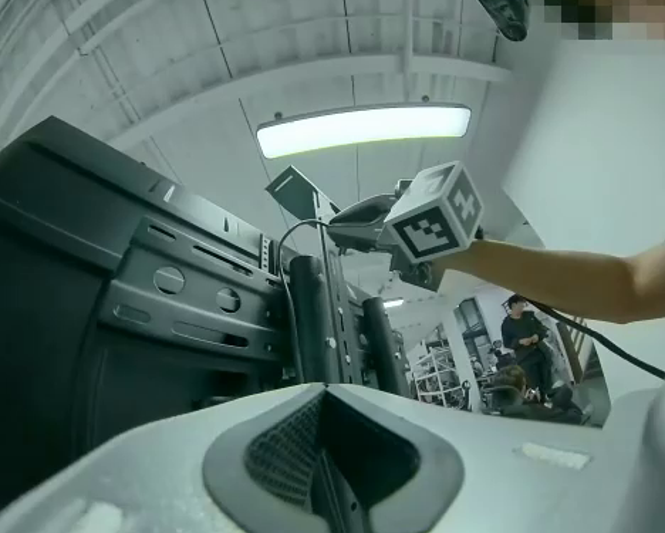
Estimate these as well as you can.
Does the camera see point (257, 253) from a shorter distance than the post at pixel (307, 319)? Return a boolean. False
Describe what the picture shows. A wide-angle, low view of an indoor space shows black metal equipment on the left, an arm reaching in from the right beside a patterned cube, and people in the background.
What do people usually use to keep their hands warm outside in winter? Gloves or mittens
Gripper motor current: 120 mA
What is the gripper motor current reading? The gripper motor current is 120 mA.
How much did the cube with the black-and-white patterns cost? I can't tell the cube's price from a photo.
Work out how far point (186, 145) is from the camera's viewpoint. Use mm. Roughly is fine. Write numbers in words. One thousand two hundred thirty-six millimetres.
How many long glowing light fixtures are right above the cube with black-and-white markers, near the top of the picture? One
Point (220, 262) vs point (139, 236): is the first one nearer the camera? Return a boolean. False
